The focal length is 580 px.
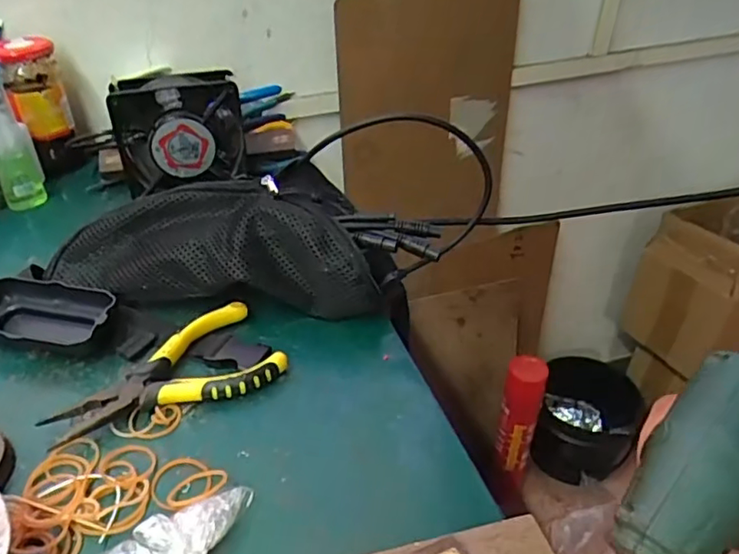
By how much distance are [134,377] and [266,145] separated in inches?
12.49

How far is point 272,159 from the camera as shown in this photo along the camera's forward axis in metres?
0.621

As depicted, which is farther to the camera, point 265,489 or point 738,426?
point 265,489

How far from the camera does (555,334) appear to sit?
1.214 m

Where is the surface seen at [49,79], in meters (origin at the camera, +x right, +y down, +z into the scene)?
(-0.333, -0.205, 0.579)

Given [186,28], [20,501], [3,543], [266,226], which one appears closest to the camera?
[3,543]

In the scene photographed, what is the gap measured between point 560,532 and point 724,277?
0.505m

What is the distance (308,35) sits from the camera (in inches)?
26.91

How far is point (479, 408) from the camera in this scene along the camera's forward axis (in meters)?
1.130

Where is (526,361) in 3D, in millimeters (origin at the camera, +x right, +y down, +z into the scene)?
(255, 139, 964)

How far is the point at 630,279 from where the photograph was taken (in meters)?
1.185

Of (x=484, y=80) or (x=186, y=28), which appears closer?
(x=186, y=28)

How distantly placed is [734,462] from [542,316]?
3.207ft

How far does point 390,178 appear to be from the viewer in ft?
2.712

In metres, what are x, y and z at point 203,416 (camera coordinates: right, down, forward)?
(-0.106, 0.089, 0.362)

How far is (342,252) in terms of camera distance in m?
0.405

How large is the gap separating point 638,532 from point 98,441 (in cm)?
29.3

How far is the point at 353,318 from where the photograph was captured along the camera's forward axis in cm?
43.8

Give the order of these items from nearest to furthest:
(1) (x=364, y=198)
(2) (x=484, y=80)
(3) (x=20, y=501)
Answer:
(3) (x=20, y=501)
(1) (x=364, y=198)
(2) (x=484, y=80)

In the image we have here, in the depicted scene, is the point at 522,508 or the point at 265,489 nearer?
the point at 265,489

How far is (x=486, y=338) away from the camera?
1.072m

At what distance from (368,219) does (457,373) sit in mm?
717

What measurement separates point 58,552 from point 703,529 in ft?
0.952
